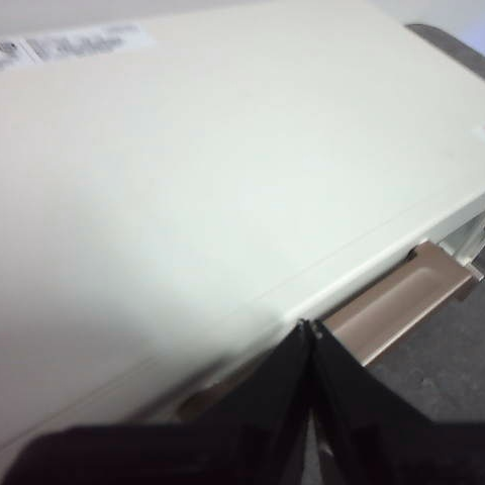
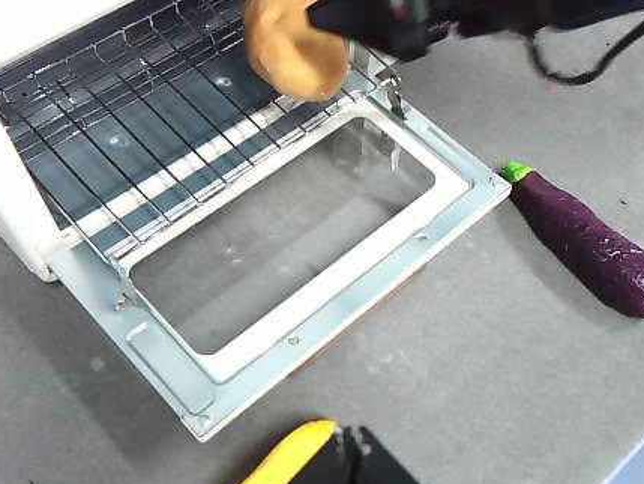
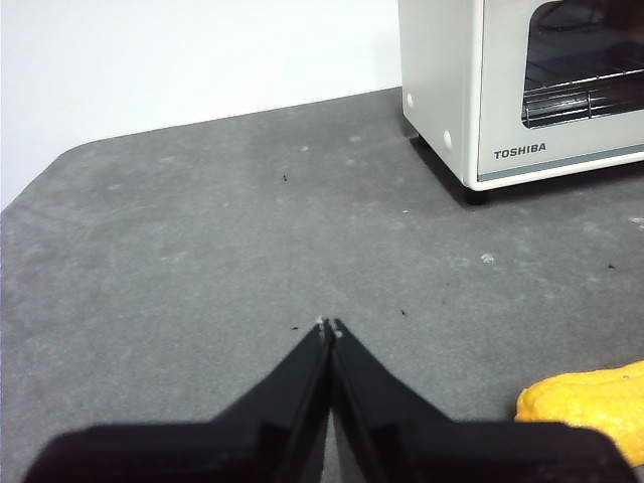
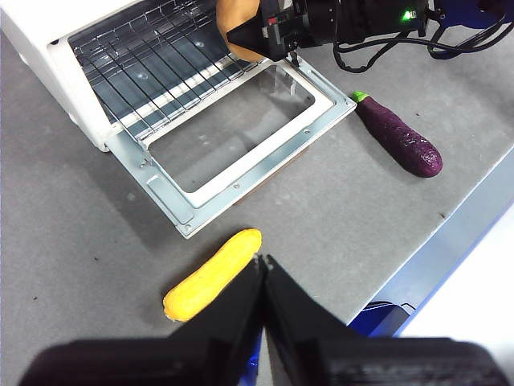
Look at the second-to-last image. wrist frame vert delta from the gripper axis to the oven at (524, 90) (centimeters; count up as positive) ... +5.7
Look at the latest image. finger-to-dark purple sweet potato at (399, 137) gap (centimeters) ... 42.3
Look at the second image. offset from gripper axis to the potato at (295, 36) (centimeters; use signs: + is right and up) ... -3.8, +8.3
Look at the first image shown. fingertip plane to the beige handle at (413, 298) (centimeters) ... 6.7
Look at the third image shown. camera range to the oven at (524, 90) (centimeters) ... 33.3
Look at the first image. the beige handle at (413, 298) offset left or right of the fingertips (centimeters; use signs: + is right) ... +4.3
